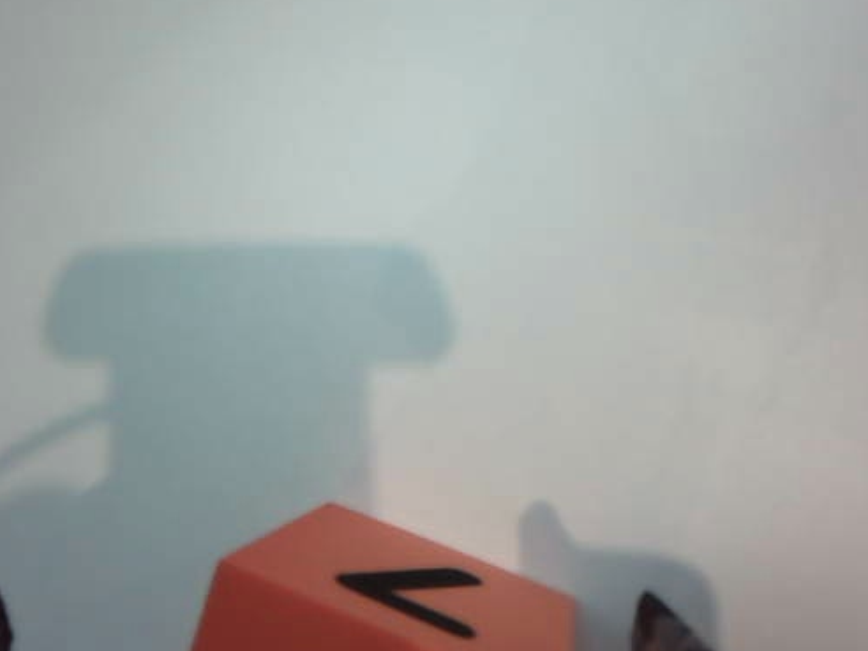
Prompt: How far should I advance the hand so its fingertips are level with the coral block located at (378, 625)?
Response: 0.7 centimeters

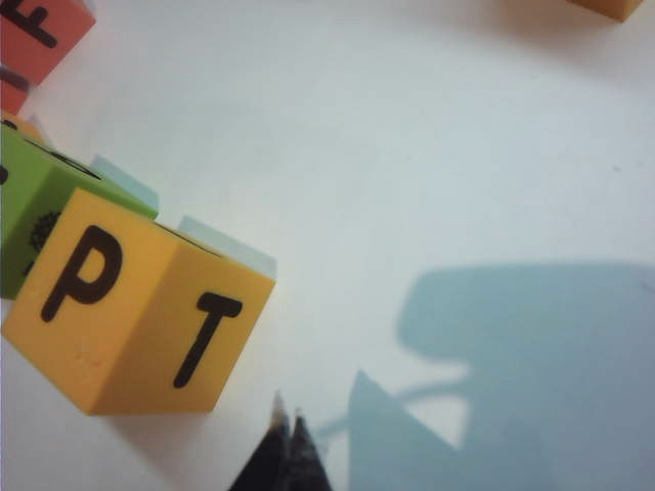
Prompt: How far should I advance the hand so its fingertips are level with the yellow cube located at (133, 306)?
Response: 3.4 centimeters

